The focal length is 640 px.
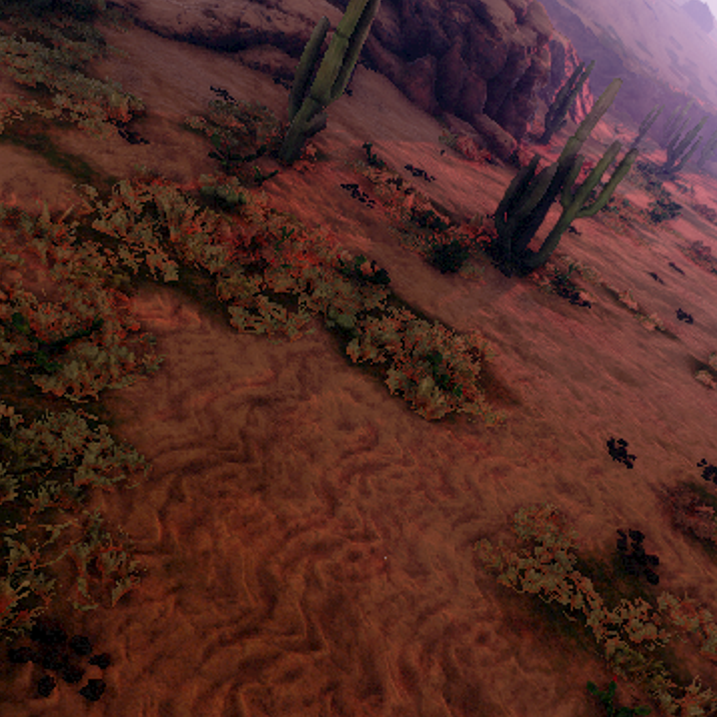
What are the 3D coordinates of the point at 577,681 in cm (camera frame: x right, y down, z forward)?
(207, 306, 572)

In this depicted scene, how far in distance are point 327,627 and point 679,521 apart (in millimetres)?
6027

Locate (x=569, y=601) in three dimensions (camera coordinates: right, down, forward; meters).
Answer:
(2.22, 2.56, 6.46)

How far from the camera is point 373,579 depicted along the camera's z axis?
18.5ft

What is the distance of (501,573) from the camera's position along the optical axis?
21.1ft

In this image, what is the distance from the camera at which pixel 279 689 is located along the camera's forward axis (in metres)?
4.40

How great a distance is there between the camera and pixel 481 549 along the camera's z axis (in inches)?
260

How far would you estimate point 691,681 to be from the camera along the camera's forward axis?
250 inches

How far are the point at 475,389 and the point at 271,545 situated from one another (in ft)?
14.8

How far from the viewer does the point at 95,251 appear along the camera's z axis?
7746mm

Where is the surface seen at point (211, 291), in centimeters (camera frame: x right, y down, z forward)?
(-187, -81, 829)

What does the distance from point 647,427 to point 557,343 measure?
2.27 m

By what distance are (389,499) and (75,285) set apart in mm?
4148

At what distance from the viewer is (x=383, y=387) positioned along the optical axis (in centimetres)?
828

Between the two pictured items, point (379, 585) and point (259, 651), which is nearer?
point (259, 651)

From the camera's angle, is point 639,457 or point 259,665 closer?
point 259,665

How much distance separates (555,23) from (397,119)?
53.2 meters

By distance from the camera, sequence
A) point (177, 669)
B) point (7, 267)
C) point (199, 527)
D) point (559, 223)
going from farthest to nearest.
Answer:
point (559, 223) > point (7, 267) > point (199, 527) > point (177, 669)

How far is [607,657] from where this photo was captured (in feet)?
20.0

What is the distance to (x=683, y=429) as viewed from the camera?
1167 cm

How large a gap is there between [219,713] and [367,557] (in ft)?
6.80

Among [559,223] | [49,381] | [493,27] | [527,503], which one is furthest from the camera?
[493,27]

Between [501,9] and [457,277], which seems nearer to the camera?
[457,277]
